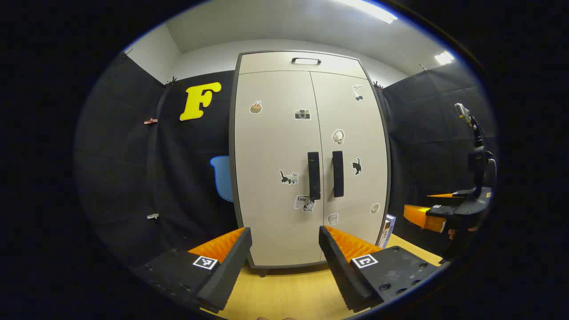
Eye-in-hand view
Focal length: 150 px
Operator: How far off is the spot at (351, 219) from whoever took this picture? Roughly is fine.
Robot: 16 inches
Operator: What is the distance between the shoe cabinet at pixel (311, 160) and the spot at (256, 199), measured point to point? Roughly is fine.
Robot: 8 inches
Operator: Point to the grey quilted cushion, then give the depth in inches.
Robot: Not found
